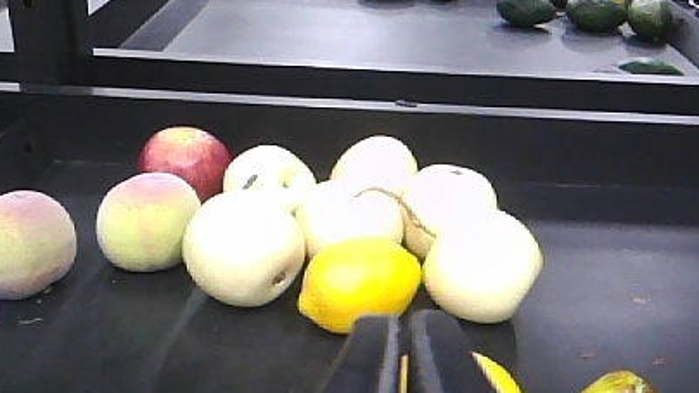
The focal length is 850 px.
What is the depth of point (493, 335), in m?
0.603
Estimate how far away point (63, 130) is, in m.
0.830
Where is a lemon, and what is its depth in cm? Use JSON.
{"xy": [362, 276], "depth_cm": 57.5}
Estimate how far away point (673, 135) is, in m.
0.823
